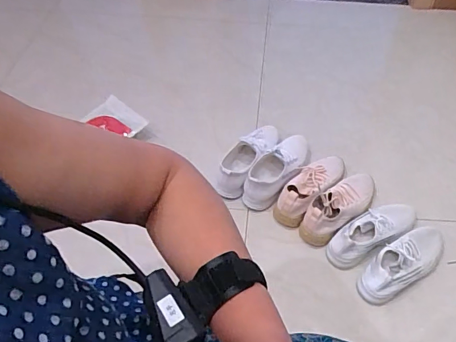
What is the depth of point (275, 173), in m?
0.983
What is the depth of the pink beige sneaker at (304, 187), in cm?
101.0
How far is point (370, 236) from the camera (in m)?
0.910
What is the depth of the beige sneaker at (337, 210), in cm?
97.0
